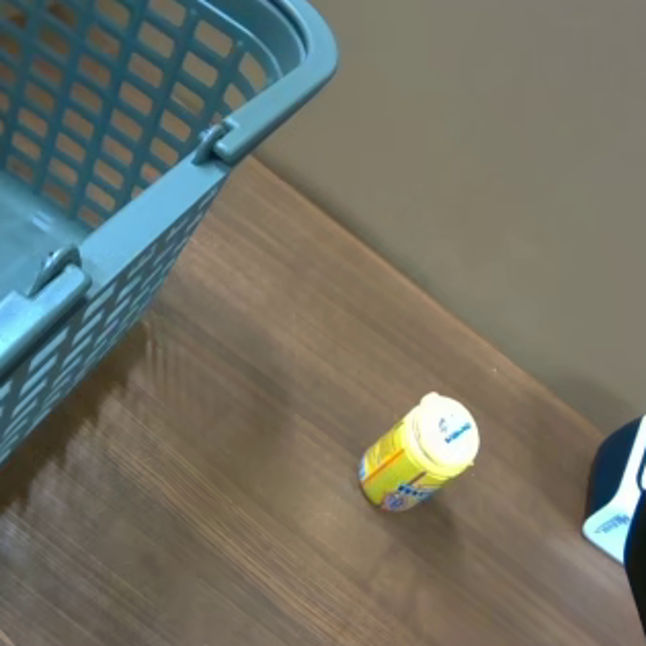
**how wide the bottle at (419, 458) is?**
55 mm

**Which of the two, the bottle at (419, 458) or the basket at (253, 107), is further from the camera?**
the bottle

